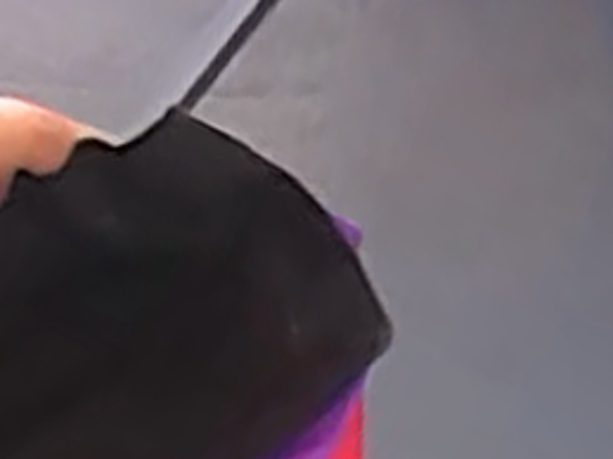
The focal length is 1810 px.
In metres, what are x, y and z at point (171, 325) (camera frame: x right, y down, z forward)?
(-0.042, 0.030, 0.563)

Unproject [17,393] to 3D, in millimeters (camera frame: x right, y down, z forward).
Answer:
(-92, 52, 570)

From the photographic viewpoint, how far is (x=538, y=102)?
5.714 ft

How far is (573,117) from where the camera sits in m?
1.74

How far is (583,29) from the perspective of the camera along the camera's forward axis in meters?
1.74

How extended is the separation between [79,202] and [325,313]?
8.7cm

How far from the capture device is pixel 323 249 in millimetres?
553

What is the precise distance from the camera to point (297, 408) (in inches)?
21.90

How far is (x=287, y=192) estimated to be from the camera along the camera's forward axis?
1.812ft

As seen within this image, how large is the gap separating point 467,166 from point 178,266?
4.243 feet

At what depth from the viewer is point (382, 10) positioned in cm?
176.3

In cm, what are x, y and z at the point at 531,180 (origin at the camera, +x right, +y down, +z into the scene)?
(21.6, -4.6, 179.4)

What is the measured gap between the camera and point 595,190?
1763mm

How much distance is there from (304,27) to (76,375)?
1.25 metres

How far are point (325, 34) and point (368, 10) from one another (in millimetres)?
51

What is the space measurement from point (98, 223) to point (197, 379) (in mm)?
67

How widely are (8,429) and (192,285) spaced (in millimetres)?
76
